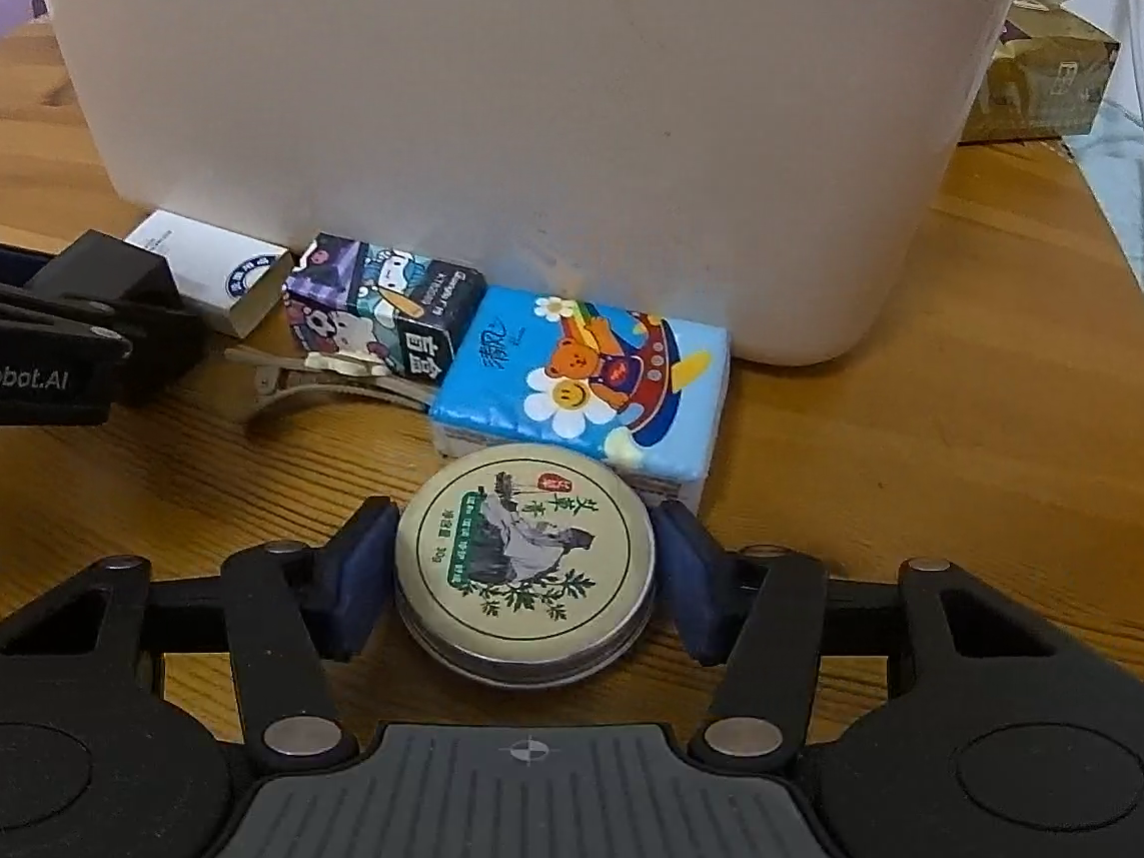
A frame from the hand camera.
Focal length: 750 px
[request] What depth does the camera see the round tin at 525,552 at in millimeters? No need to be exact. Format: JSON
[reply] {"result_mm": 128}
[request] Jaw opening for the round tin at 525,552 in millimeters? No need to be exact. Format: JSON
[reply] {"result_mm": 45}
